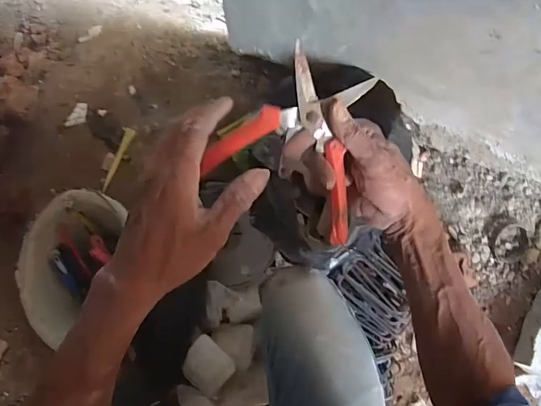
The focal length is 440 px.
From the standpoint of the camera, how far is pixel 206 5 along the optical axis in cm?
100.0

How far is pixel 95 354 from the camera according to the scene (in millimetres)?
274

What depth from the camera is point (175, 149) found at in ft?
1.010

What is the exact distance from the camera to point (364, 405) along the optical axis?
0.517 meters

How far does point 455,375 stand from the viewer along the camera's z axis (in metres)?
0.364

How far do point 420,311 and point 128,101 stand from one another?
74.2 centimetres

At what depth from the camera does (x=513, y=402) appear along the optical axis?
1.054ft

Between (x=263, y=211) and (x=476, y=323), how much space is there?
0.299 metres

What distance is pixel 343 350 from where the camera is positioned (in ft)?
1.789

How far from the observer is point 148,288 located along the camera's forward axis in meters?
0.294

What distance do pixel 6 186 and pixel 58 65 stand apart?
0.324 m

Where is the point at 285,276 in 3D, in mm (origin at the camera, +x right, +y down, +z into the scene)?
(21, 103, 614)

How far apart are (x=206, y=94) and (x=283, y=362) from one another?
1.786ft

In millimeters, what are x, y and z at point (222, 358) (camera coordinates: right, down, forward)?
(-77, 254, 686)

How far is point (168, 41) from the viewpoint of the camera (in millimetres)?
937

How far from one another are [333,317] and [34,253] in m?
0.495

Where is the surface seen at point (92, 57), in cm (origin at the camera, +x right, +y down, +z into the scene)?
(-41.7, -35.2, 94.4)

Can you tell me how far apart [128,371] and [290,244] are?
18.73 inches
